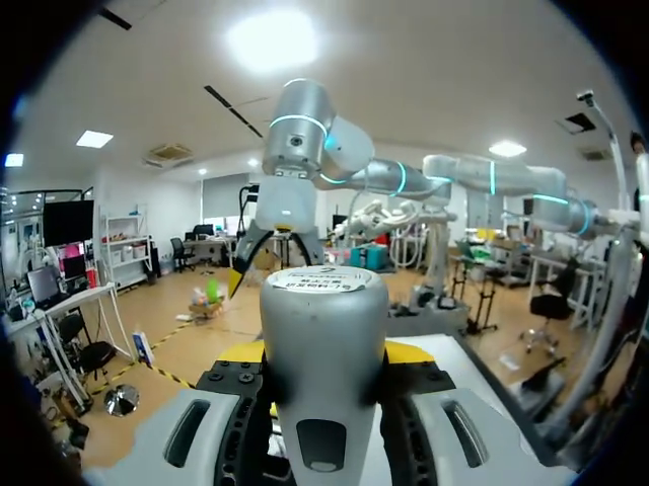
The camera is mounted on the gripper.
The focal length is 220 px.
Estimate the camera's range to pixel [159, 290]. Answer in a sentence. The depth is 302 centimeters.
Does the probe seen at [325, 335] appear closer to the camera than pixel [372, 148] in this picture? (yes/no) yes
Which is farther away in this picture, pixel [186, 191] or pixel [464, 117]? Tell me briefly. Probably pixel [186, 191].
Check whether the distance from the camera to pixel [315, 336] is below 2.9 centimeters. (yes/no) no
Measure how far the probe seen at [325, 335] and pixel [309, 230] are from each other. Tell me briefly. Around 26 centimeters, point to point.
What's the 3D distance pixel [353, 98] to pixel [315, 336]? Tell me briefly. About 281 centimeters, straight-line.
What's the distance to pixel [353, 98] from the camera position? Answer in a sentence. The camera is 213 centimeters from pixel [353, 98].
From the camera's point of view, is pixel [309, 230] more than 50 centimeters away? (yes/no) no
